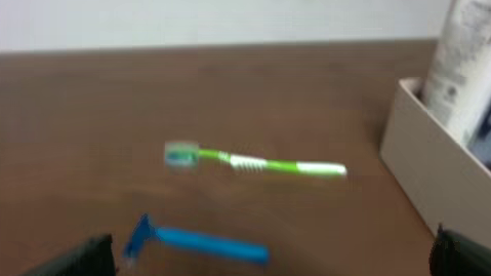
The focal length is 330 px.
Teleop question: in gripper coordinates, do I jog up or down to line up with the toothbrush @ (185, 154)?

Down.

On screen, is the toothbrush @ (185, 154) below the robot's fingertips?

No.

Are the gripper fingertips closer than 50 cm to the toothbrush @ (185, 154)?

Yes.

